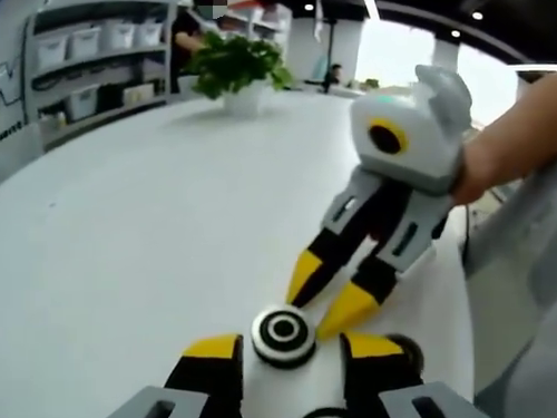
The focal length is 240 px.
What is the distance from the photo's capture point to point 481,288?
0.191 metres

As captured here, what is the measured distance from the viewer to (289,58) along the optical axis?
401.4cm

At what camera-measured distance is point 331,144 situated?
1.720 feet

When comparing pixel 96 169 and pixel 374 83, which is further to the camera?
pixel 374 83

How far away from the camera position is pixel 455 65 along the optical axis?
10.165 feet

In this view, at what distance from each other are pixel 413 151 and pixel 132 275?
9.54 inches

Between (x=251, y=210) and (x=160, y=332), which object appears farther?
(x=251, y=210)

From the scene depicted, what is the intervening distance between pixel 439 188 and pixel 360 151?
61 mm

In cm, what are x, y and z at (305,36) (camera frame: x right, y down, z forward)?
(49.2, -343.0, 375.9)

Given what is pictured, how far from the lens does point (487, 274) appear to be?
193 millimetres

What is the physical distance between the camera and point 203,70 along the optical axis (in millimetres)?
647

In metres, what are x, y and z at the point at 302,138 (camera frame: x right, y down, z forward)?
(0.056, -0.168, 0.549)

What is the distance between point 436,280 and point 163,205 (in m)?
0.329

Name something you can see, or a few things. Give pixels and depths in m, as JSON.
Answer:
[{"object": "wheel", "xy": [282, 336], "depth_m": 0.130}]

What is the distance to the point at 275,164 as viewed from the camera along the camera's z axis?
0.400 meters

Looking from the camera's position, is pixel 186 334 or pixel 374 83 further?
pixel 374 83

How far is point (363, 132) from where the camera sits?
13.9cm
